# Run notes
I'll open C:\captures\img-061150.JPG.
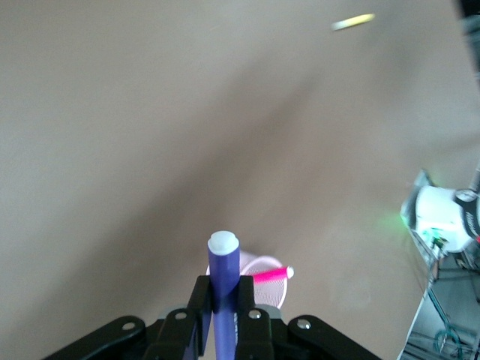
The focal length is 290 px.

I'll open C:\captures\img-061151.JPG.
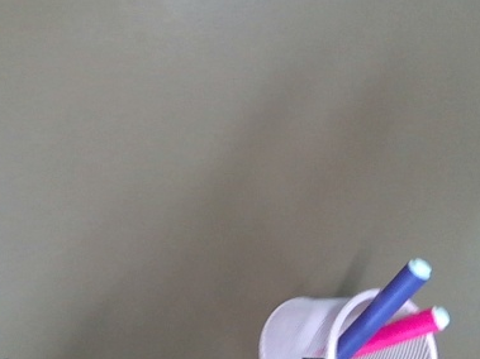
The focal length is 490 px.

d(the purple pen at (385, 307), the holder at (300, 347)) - 7.7 centimetres
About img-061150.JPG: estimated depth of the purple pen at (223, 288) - 14.9 centimetres
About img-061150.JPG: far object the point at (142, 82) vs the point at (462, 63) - The point at (462, 63)
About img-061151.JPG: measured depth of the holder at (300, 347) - 37.5 centimetres
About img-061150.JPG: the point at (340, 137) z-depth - 65.4 centimetres
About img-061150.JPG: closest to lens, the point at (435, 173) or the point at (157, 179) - The point at (157, 179)
